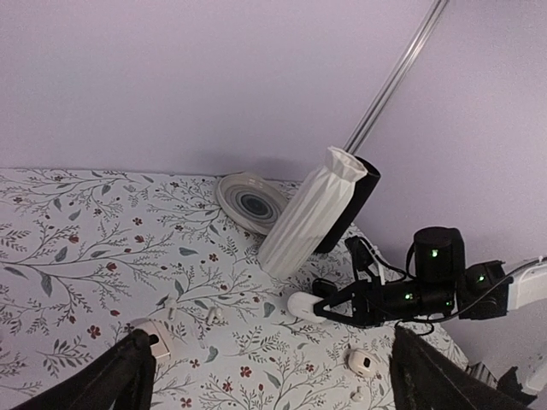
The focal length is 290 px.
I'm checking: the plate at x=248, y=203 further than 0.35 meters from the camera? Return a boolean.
True
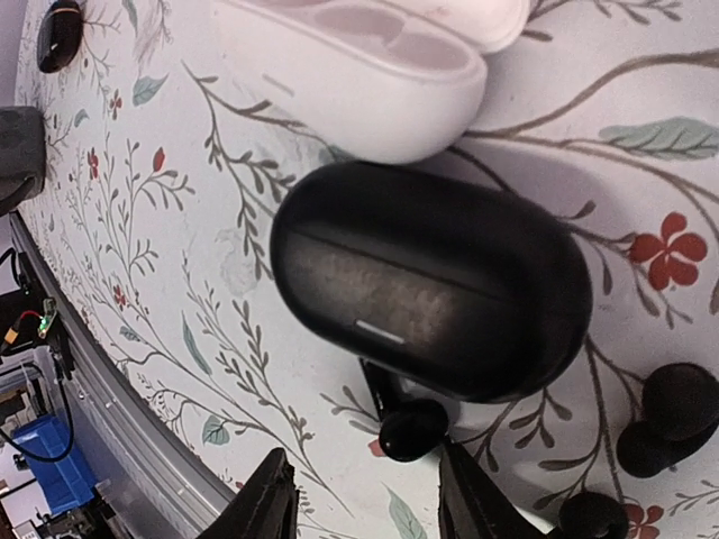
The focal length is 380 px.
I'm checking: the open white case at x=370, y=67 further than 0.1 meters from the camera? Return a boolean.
False
